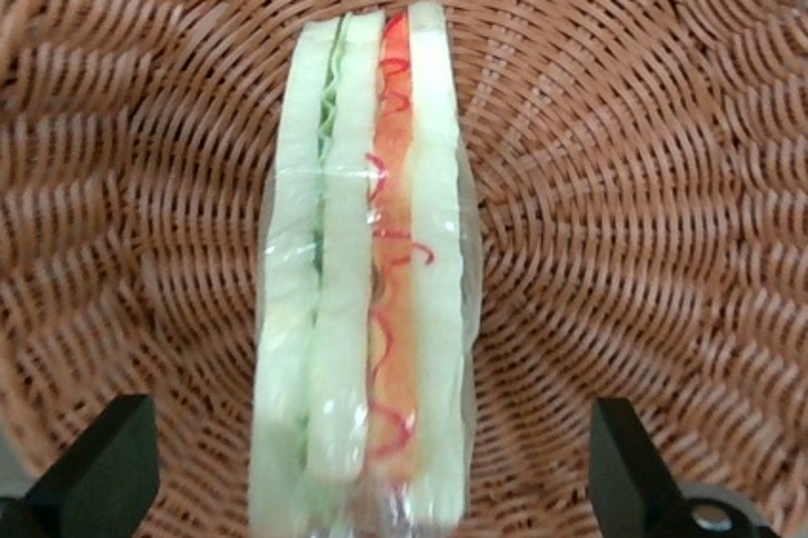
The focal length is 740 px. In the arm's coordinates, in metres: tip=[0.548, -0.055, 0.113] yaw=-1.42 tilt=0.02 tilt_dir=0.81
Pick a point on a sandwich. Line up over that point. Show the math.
Sandwich: pixel (363, 279)
Where the gripper would land: (379, 409)
Error right in the image ≈ -0.005 m
Error up in the image ≈ 0.025 m
Image right, in the arm's axes = (cos(yaw), sin(yaw)) = (cos(-1.42), sin(-1.42)) = (0.150, -0.989)
Image up, in the arm's axes = (-sin(yaw), cos(yaw)) = (0.989, 0.150)
Move = error right × image right + error up × image up = -0.005 × (0.150, -0.989) + 0.025 × (0.989, 0.150) = (0.024, 0.009) m
New position = tip + move = (0.548, -0.055) + (0.024, 0.009) = (0.572, -0.046) m
Length of the move = √(0.024² + 0.009²) = 0.026 m
Lined up before the move (within 0.02 m)? 0.026 ≥ 0.02, so no
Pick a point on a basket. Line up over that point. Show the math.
Basket: pixel (677, 86)
Where the gripper would land: (379, 409)
Error right in the image ≈ 0.094 m
Error up in the image ≈ 0.068 m
Image right, in the arm's axes = (cos(yaw), sin(yaw)) = (cos(-1.42), sin(-1.42)) = (0.150, -0.989)
Image up, in the arm's axes = (-sin(yaw), cos(yaw)) = (0.989, 0.150)
Move = error right × image right + error up × image up = 0.094 × (0.150, -0.989) + 0.068 × (0.989, 0.150) = (0.081, -0.083) m
New position = tip + move = (0.548, -0.055) + (0.081, -0.083) = (0.629, -0.138) m
Length of the move = √(0.081² + (-0.083)²) = 0.116 m
Lined up before the move (within 0.02 m)? 0.116 ≥ 0.02, so no
